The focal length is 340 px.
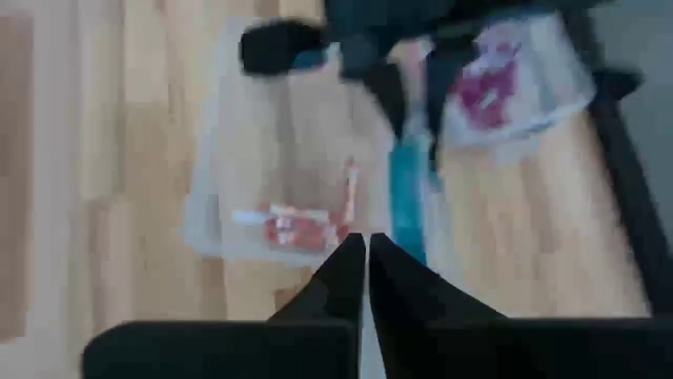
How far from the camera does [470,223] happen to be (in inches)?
15.89

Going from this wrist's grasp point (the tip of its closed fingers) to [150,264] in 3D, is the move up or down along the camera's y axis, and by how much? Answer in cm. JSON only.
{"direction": "down", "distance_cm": 5.5}

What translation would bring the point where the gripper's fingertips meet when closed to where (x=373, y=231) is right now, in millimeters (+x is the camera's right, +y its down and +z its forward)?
(32, 26, 274)

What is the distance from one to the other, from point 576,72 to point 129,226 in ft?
1.958

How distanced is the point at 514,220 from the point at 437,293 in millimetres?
400

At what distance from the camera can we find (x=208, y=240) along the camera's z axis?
0.354 metres

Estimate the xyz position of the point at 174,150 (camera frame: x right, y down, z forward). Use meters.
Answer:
(-0.174, -0.044, 0.367)

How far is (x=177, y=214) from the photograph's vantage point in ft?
1.162

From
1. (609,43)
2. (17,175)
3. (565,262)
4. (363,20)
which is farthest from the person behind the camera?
(609,43)

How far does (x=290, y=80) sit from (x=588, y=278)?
0.433m

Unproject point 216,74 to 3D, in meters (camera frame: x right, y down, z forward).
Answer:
(-0.138, -0.134, 0.393)

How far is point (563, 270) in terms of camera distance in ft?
1.345

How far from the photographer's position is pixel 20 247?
31.7cm

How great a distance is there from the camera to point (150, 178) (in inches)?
14.05

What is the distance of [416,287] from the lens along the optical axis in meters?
0.069

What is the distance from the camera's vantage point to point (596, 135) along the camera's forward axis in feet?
1.517

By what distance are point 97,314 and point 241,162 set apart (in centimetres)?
20.0

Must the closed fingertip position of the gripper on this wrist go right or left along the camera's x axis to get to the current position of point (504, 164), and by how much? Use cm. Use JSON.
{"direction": "right", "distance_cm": 20.1}

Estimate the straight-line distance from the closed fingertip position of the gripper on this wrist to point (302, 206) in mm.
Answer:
271

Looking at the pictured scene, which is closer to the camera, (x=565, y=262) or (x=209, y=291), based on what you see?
(x=209, y=291)

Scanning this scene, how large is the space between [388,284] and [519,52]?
50.4 centimetres

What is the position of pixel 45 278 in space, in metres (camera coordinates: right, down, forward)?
(-0.270, 0.081, 0.315)

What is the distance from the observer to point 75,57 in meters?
0.370

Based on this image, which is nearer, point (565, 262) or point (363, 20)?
point (363, 20)

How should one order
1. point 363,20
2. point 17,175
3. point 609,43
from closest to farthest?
point 363,20, point 17,175, point 609,43

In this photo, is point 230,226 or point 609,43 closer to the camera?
point 230,226

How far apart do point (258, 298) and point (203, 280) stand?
0.058 meters
